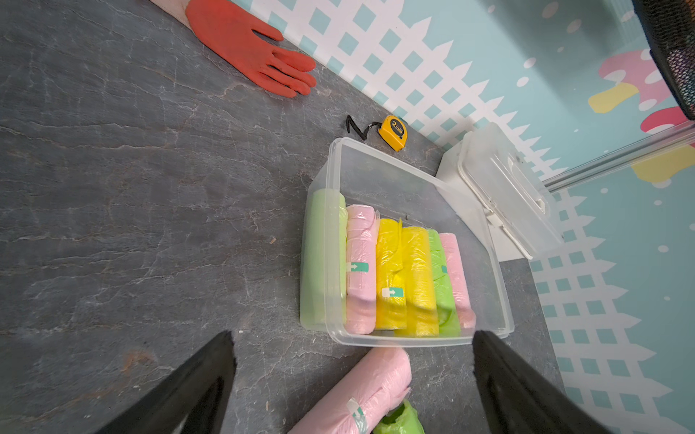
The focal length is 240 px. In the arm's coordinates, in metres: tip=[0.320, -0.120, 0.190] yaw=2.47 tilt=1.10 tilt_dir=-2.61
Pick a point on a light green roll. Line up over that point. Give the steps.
Light green roll: pixel (450, 326)
Going straight down, the gripper lands at: (240, 353)
Error right in the picture ≈ 0.249 m
Error up in the picture ≈ 0.031 m
Picture right, in the arm's axes = (cos(yaw), sin(yaw)) = (cos(2.47), sin(2.47)) = (-0.783, 0.622)
Picture up, in the arm's axes = (-sin(yaw), cos(yaw)) = (-0.622, -0.783)
Move = error right × picture right + error up × picture up = 0.249 × (-0.783, 0.622) + 0.031 × (-0.622, -0.783) = (-0.214, 0.131) m
Goal = tip + move = (0.320, -0.120) + (-0.214, 0.131) = (0.106, 0.011) m
Length of the move = √((-0.214)² + 0.131²) = 0.251 m
Lined up before the move (within 0.02 m)? 0.251 ≥ 0.02, so no
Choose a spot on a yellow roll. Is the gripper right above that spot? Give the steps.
Yellow roll: pixel (389, 252)
Going straight down, the gripper lands at: (240, 353)
Error right in the picture ≈ 0.146 m
Error up in the picture ≈ 0.106 m
Picture right, in the arm's axes = (cos(yaw), sin(yaw)) = (cos(2.47), sin(2.47)) = (-0.783, 0.622)
Picture up, in the arm's axes = (-sin(yaw), cos(yaw)) = (-0.622, -0.783)
Move = error right × picture right + error up × picture up = 0.146 × (-0.783, 0.622) + 0.106 × (-0.622, -0.783) = (-0.180, 0.008) m
Goal = tip + move = (0.320, -0.120) + (-0.180, 0.008) = (0.140, -0.112) m
Length of the move = √((-0.180)² + 0.008²) = 0.180 m
Lined up (within 0.02 m)? 0.180 ≥ 0.02, so no
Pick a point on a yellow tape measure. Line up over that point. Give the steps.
Yellow tape measure: pixel (392, 128)
Going straight down, the gripper lands at: (240, 353)
Error right in the picture ≈ 0.194 m
Error up in the picture ≈ 0.354 m
Picture right, in the arm's axes = (cos(yaw), sin(yaw)) = (cos(2.47), sin(2.47)) = (-0.783, 0.622)
Picture up, in the arm's axes = (-sin(yaw), cos(yaw)) = (-0.622, -0.783)
Move = error right × picture right + error up × picture up = 0.194 × (-0.783, 0.622) + 0.354 × (-0.622, -0.783) = (-0.372, -0.157) m
Goal = tip + move = (0.320, -0.120) + (-0.372, -0.157) = (-0.052, -0.277) m
Length of the move = √((-0.372)² + (-0.157)²) = 0.404 m
Lined up before the move (within 0.02 m)? 0.404 ≥ 0.02, so no
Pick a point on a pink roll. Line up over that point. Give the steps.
Pink roll: pixel (454, 267)
Going straight down, the gripper lands at: (240, 353)
Error right in the picture ≈ 0.291 m
Error up in the picture ≈ 0.114 m
Picture right, in the arm's axes = (cos(yaw), sin(yaw)) = (cos(2.47), sin(2.47)) = (-0.783, 0.622)
Picture up, in the arm's axes = (-sin(yaw), cos(yaw)) = (-0.622, -0.783)
Move = error right × picture right + error up × picture up = 0.291 × (-0.783, 0.622) + 0.114 × (-0.622, -0.783) = (-0.299, 0.092) m
Goal = tip + move = (0.320, -0.120) + (-0.299, 0.092) = (0.021, -0.028) m
Length of the move = √((-0.299)² + 0.092²) = 0.313 m
Lined up before the move (within 0.02 m)? 0.313 ≥ 0.02, so no
